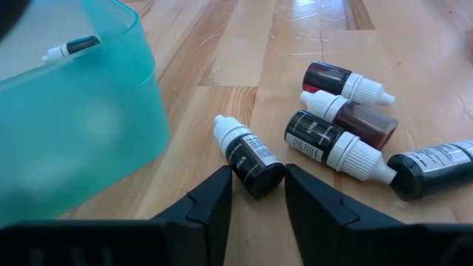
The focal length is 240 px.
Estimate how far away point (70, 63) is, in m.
0.08
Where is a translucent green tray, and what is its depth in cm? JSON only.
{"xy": [84, 129], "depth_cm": 9.7}
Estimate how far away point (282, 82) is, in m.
0.16
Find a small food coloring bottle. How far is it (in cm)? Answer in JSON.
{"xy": [327, 77], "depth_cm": 13.4}
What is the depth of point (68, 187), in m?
0.11
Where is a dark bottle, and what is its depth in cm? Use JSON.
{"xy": [259, 168], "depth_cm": 9.6}
